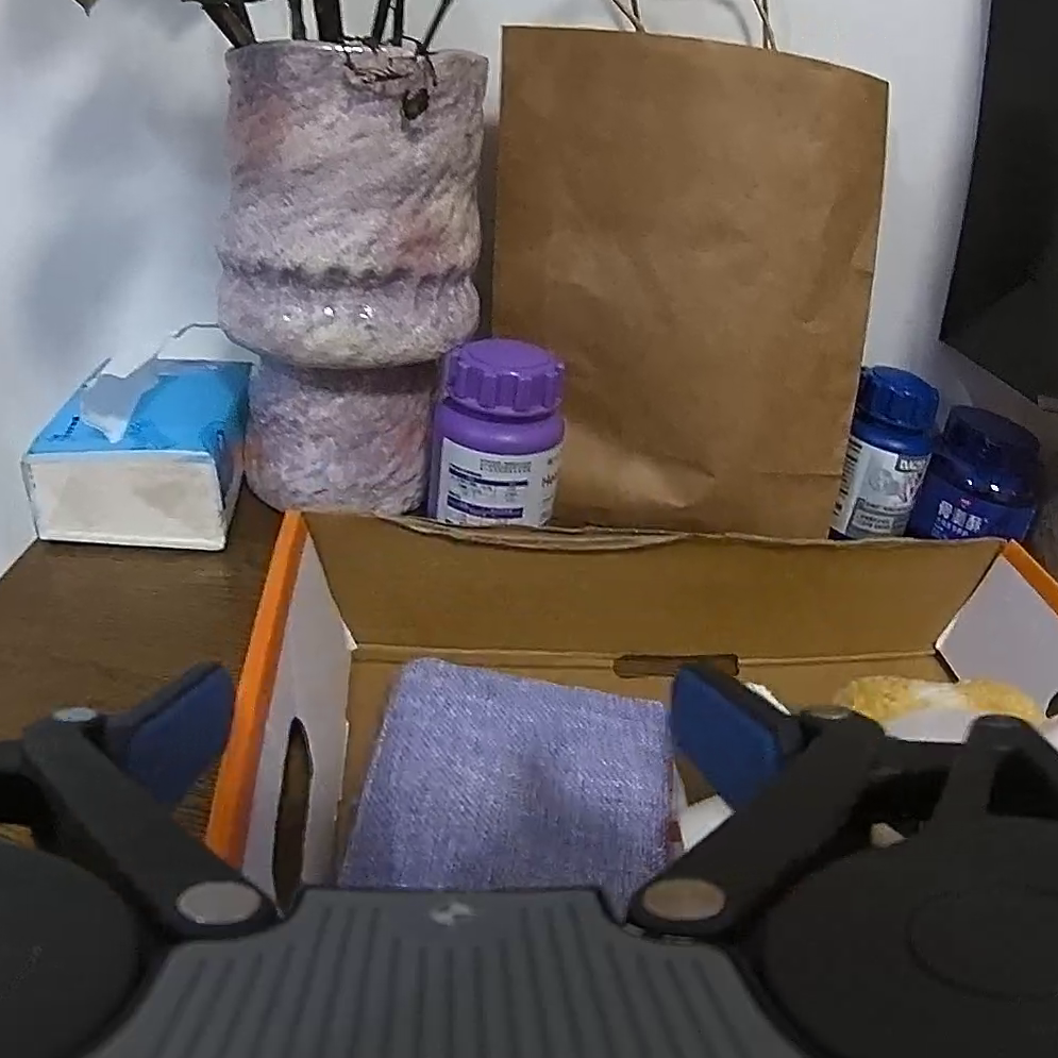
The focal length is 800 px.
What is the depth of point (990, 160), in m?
0.359
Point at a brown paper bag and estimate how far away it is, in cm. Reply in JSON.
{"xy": [686, 215], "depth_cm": 35.9}
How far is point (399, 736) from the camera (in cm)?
24.5
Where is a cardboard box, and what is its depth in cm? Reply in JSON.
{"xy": [609, 613], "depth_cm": 31.7}
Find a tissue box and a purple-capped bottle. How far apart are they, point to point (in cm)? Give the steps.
Tissue box: at (154, 488), depth ≈ 36.4 cm
Purple-capped bottle: at (498, 435), depth ≈ 36.4 cm
Difference across the image ≈ 16.6 cm
Depth difference = 36.4 - 36.4 = 0.0 cm
Straight-line distance = √(difference across the image² + depth difference²) = √(16.6² + 0.0²) = 16.6 cm
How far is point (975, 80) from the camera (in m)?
0.358
